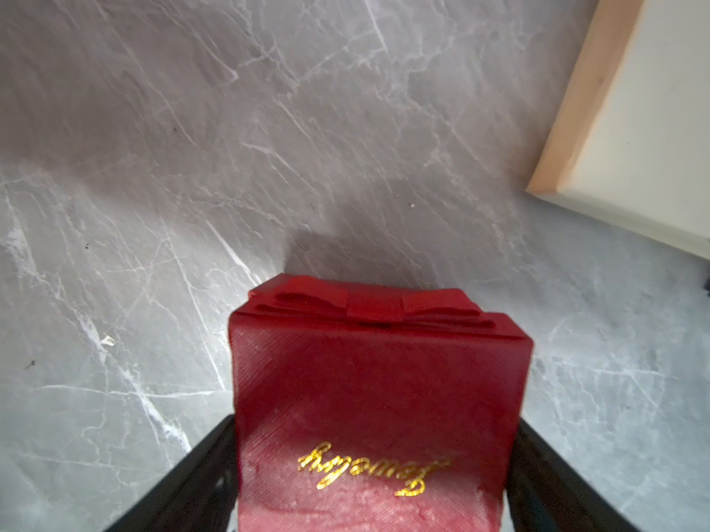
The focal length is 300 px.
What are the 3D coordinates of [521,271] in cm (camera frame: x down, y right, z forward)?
(0.2, 7.9, 13.7)

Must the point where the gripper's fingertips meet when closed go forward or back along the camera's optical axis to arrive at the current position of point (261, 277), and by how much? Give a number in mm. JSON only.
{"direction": "forward", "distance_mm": 61}

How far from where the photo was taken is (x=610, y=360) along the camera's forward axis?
0.138 meters

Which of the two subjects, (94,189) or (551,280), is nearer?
(551,280)

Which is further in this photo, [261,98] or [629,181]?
[261,98]

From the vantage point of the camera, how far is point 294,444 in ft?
0.292

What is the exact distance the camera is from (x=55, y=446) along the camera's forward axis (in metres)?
0.198

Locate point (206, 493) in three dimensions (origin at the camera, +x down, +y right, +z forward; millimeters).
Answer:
(52, -36, 77)

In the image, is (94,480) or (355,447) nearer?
(355,447)

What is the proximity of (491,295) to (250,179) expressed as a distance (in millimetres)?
128

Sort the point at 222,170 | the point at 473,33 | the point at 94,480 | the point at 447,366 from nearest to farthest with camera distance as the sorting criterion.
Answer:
the point at 447,366 → the point at 473,33 → the point at 222,170 → the point at 94,480

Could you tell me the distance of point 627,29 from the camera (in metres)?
0.086

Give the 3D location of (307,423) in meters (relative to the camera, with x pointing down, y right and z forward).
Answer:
(0.042, -0.013, 0.088)

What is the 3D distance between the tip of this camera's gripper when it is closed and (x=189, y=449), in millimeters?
145

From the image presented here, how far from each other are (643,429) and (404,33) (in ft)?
0.687

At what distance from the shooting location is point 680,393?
0.445ft

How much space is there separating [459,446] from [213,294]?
135 mm

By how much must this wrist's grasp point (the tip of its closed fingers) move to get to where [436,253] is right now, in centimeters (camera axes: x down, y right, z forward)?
(-5.4, 3.3, 4.5)

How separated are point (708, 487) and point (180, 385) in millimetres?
280

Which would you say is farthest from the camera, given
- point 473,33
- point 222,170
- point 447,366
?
point 222,170

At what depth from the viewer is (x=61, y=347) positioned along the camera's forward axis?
0.601 feet

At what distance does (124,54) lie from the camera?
0.147m

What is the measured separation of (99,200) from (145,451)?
5.44 inches

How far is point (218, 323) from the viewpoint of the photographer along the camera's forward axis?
0.543 ft

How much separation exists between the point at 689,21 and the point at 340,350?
0.448 feet

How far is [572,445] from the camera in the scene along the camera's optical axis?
0.487ft

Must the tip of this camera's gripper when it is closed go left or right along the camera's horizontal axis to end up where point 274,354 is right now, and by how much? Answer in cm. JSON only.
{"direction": "left", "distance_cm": 2.8}
